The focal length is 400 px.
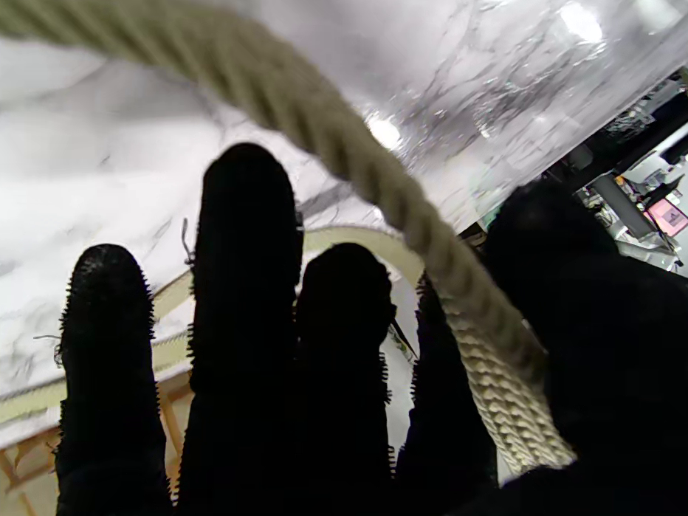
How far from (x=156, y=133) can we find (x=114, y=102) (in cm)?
2.2

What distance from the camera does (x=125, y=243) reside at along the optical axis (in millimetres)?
199

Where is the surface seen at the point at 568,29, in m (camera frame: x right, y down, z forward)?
(0.146, -0.149, 0.272)

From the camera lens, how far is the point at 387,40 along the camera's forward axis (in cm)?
17.8

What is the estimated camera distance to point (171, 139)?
15.5 cm

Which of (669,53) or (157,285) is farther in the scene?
(669,53)

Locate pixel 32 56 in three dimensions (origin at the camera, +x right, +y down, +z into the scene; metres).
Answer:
(-0.082, -0.053, 0.101)

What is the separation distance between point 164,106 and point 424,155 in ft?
0.733

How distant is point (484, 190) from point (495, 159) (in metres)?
0.126

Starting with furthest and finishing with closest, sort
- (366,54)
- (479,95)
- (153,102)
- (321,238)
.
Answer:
(321,238) > (479,95) > (366,54) > (153,102)

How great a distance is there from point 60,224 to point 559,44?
1.055ft

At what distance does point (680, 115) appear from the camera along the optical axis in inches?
25.93

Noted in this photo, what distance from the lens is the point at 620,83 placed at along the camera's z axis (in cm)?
46.9

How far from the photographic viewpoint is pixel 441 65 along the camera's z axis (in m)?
0.220

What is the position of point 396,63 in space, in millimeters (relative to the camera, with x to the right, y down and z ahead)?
(25, -93, 196)

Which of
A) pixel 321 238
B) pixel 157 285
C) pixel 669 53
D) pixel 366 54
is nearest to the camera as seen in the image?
pixel 366 54

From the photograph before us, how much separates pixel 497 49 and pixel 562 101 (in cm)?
20.6

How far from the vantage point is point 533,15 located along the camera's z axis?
23.0 cm

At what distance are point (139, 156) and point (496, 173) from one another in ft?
1.518

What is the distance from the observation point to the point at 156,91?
13.3 centimetres

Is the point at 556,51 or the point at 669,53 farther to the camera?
the point at 669,53

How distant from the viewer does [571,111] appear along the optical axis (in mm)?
456

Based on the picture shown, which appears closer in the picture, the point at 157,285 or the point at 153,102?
the point at 153,102
